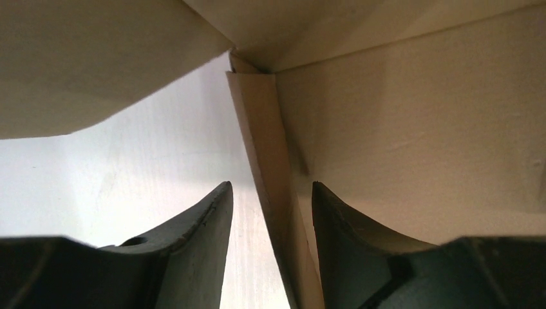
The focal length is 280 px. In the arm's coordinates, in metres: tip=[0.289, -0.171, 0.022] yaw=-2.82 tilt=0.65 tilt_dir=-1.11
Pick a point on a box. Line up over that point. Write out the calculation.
Box: at (389, 89)
Where the gripper would land: (271, 188)
Offset right in the image ≈ 0.059 m
Offset up in the image ≈ 0.052 m
Image right, in the arm's axes = (cos(yaw), sin(yaw)) = (cos(-2.82), sin(-2.82)) = (-0.949, -0.316)
Image up, in the arm's axes = (-sin(yaw), cos(yaw)) = (0.316, -0.949)
Move = offset right × image right + offset up × image up = 0.059 × (-0.949, -0.316) + 0.052 × (0.316, -0.949) = (-0.040, -0.068) m
New position = tip + move = (0.289, -0.171) + (-0.040, -0.068) = (0.249, -0.239) m
Distance to move = √((-0.040)² + (-0.068)²) = 0.079 m
Lined up to begin with (within 0.02 m)? 0.079 ≥ 0.02, so no
